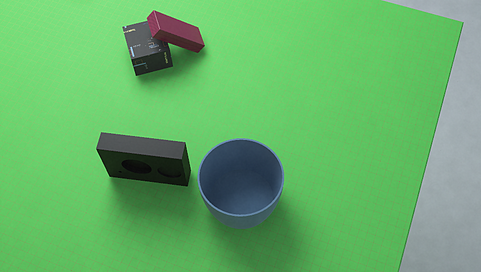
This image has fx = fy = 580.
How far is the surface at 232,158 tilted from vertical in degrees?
10
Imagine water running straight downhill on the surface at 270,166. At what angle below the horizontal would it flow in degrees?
82
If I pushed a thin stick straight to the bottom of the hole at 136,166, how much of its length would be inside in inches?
0.4
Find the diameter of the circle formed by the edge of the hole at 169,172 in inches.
1.4
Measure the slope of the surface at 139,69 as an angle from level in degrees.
90
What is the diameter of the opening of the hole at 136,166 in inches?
1.7
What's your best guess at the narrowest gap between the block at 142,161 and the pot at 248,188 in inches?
0.9
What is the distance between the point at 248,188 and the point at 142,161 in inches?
6.4
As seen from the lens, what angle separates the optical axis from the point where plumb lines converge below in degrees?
30
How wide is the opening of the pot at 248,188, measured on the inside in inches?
4.5
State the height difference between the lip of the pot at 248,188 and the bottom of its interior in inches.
2.9
